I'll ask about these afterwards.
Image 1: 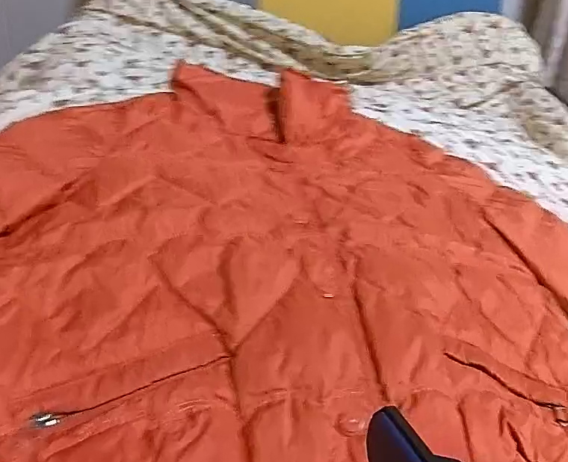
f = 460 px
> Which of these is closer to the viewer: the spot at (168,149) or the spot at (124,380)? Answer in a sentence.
In the comparison between the spot at (168,149) and the spot at (124,380), the closer to the camera is the spot at (124,380).
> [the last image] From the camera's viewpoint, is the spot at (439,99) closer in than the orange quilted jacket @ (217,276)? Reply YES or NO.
NO
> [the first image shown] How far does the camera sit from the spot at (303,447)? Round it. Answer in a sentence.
Looking through the camera, the spot at (303,447) is about 0.23 meters away.
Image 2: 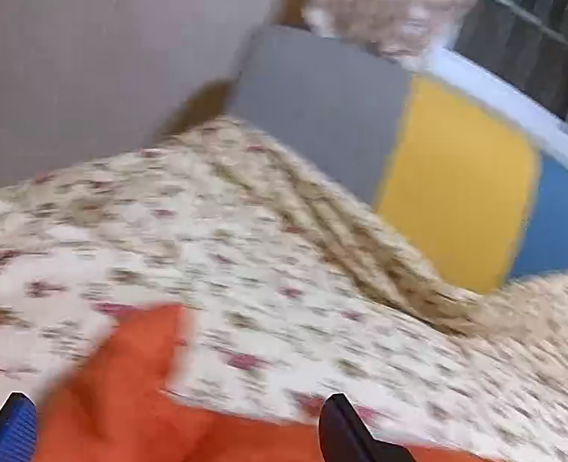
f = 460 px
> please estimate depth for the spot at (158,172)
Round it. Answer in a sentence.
The range from the camera to the spot at (158,172) is 0.70 meters.
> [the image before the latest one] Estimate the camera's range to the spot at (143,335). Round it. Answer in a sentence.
Relative to the camera, the spot at (143,335) sits at a depth of 0.27 meters.
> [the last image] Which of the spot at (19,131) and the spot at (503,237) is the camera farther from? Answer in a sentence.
Of the spot at (19,131) and the spot at (503,237), the more distant from the viewpoint is the spot at (19,131).
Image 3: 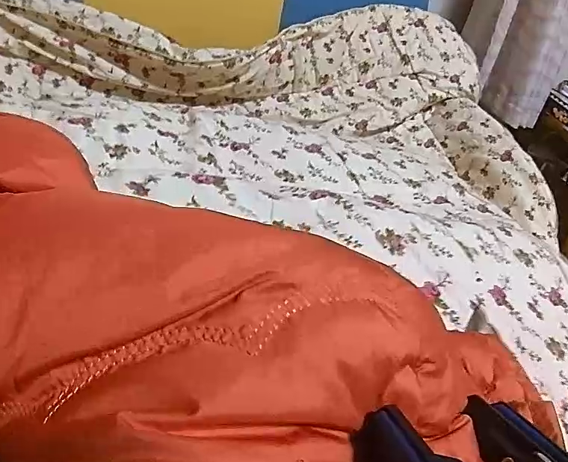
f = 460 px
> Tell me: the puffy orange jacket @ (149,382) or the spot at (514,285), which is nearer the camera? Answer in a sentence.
Checking the puffy orange jacket @ (149,382) against the spot at (514,285), the one with less depth is the puffy orange jacket @ (149,382).
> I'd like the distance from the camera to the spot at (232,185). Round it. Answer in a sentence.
The estimated depth of the spot at (232,185) from the camera is 0.35 meters.
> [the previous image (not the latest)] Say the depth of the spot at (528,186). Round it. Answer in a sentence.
The distance between the lens and the spot at (528,186) is 1.05 meters.
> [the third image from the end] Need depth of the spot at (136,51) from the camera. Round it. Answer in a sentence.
Measured from the camera, the spot at (136,51) is 0.87 meters away.
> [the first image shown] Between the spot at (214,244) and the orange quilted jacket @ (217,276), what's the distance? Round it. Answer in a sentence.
The distance separating the spot at (214,244) and the orange quilted jacket @ (217,276) is roughly 0.03 meters.
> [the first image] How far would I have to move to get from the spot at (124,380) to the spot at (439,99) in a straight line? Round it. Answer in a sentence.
Going straight from the spot at (124,380) to the spot at (439,99) covers 1.18 meters.
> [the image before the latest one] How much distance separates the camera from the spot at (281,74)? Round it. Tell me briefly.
The spot at (281,74) is at a depth of 0.99 meters.
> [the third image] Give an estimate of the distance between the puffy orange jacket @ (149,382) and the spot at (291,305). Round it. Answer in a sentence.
Taking depth into account, the puffy orange jacket @ (149,382) and the spot at (291,305) are 0.04 meters apart.
